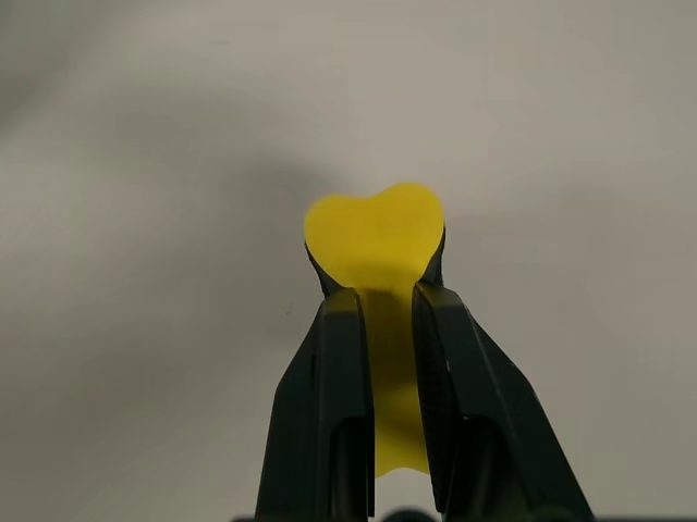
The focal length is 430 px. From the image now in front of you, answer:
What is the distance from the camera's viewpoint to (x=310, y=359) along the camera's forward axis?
0.071 meters

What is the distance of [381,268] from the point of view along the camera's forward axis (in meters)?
0.101

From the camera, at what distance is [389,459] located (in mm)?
93

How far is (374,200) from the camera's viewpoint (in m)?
0.103

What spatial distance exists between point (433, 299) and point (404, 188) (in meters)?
0.032

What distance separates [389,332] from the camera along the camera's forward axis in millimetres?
100

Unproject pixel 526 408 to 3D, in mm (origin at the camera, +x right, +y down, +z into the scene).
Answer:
(27, 21, 62)

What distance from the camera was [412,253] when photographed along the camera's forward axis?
0.101 metres

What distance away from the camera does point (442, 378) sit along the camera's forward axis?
70mm

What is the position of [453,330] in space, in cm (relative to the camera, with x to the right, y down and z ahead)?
(1.9, 1.2, 7.3)

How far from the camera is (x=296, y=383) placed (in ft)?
0.220

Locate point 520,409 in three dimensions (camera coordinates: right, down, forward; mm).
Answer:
(26, 22, 62)

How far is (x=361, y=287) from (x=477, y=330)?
0.110ft

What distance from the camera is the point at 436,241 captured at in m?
0.102

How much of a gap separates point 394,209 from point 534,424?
0.187 ft

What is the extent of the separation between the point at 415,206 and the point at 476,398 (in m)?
0.052
